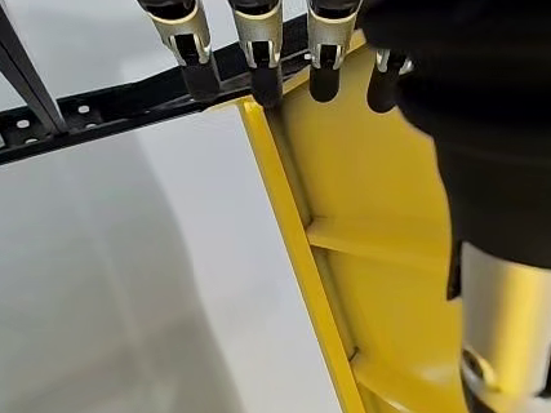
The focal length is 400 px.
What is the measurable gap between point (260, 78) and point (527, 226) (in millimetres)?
149

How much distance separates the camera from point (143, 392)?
677 millimetres

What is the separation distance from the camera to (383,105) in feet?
0.61

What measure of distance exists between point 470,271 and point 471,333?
14mm

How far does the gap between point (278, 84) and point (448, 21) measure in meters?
0.15

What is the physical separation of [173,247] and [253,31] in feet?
1.92

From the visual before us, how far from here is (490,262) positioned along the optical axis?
0.223 feet

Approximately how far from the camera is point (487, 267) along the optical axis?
0.07 meters

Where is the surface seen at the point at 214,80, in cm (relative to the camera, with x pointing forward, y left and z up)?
(18.0, 2.7, 5.5)

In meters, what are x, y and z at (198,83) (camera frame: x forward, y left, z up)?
(0.175, 0.033, 0.053)

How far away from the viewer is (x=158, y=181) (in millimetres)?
694

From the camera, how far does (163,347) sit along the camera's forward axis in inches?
27.26

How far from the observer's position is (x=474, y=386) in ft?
0.26

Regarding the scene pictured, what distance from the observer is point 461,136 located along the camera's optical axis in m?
0.06

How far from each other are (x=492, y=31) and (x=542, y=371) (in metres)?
0.06

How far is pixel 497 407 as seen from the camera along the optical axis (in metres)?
0.08

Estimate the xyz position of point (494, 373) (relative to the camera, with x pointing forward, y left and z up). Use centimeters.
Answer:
(7.5, -4.1, -3.2)
